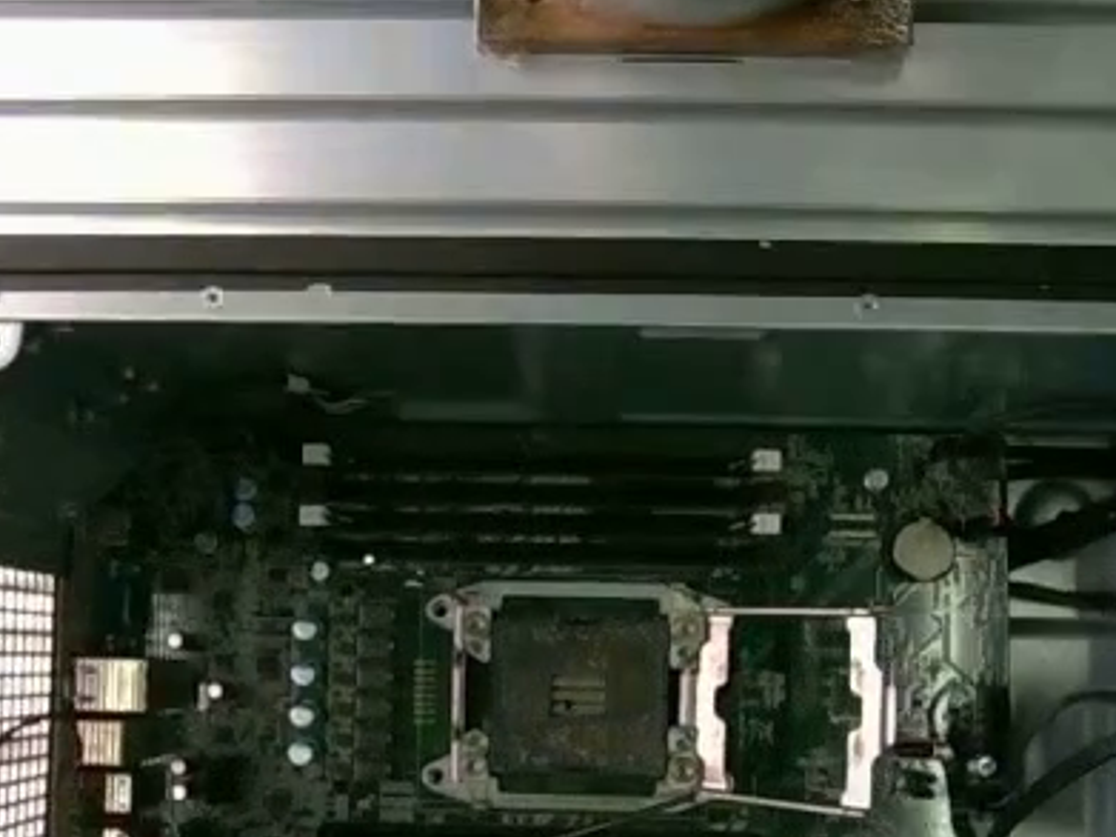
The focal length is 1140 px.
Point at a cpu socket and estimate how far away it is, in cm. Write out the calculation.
Position in the image: (572, 678)
Opposite edges: (452, 697), (700, 697)
Size in pixels = 700 - 452 = 248 px
Physical size ≈ 8.2 cm
Distance from the camera = focal length · physical size / size in pixels = 1140 · 8.2 / 248 = 37.7 cm
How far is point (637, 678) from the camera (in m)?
0.38
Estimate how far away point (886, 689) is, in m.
0.33
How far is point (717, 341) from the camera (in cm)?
28.6
